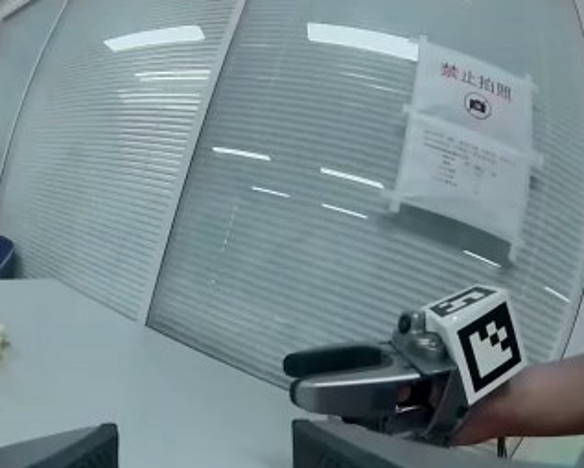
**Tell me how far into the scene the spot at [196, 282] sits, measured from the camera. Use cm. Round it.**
69

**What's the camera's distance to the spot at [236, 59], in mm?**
770

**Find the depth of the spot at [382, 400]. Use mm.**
189

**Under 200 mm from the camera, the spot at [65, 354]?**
No.

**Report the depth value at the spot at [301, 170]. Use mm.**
702

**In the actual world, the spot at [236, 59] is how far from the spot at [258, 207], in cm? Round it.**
46

